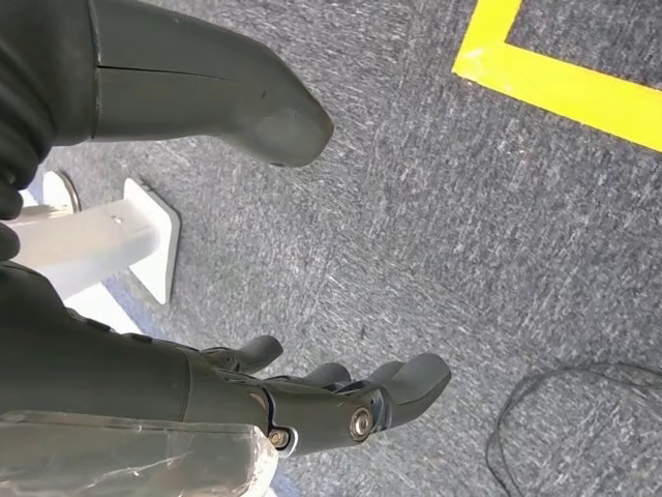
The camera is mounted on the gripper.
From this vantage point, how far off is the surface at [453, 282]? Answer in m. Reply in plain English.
Approximately 0.684 metres.

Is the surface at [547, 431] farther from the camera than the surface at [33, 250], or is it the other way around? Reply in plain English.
My answer is the surface at [33, 250].

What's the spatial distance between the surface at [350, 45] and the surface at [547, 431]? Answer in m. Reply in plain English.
They're about 0.657 metres apart.

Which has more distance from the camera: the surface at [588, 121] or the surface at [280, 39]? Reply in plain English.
The more distant is the surface at [280, 39].

